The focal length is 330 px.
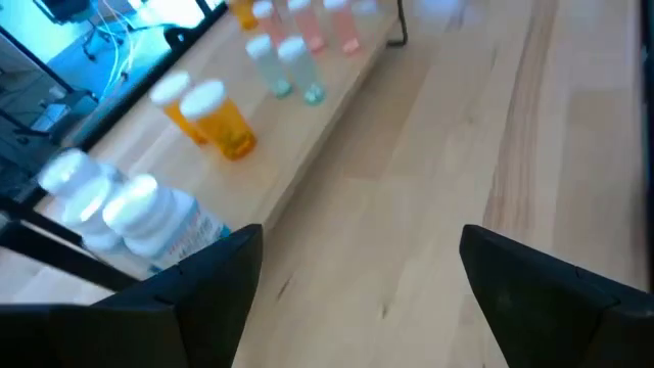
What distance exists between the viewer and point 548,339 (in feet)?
0.23

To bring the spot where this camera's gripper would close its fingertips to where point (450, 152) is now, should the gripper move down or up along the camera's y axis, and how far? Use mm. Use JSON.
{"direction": "up", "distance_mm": 51}

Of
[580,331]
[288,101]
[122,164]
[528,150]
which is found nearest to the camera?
[580,331]

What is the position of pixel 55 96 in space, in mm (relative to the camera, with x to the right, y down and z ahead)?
(-2505, -830, 2986)

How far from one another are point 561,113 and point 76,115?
3522 millimetres

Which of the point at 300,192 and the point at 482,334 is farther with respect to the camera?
the point at 300,192

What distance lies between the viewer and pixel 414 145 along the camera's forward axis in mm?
327

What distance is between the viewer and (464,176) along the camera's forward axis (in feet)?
0.94

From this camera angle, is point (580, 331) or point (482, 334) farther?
point (482, 334)

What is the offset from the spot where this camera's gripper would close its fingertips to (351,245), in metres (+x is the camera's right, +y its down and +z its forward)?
(0.008, 0.031, 0.173)

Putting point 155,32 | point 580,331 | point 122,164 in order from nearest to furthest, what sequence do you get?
point 580,331
point 122,164
point 155,32

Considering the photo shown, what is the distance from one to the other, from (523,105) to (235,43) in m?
0.52

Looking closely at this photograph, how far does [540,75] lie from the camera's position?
328 mm

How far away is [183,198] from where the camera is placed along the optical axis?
223 millimetres

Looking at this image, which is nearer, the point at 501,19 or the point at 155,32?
the point at 501,19

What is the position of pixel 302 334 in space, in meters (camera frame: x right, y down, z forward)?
(-0.020, 0.112, 0.250)

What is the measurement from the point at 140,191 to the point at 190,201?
31 millimetres

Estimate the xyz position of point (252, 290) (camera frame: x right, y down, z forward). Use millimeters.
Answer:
(-23, 31, 98)

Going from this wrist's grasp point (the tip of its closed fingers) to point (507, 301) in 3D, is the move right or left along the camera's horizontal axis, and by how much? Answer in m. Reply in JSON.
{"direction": "right", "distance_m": 0.034}

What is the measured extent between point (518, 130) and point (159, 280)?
0.32 meters

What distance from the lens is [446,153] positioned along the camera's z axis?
1.011ft

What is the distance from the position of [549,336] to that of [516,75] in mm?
341

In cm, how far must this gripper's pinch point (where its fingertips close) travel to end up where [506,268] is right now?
4.4

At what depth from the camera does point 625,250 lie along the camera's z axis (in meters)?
0.21

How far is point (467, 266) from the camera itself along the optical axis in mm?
102

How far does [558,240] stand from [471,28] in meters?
0.30

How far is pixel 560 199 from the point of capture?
24.7cm
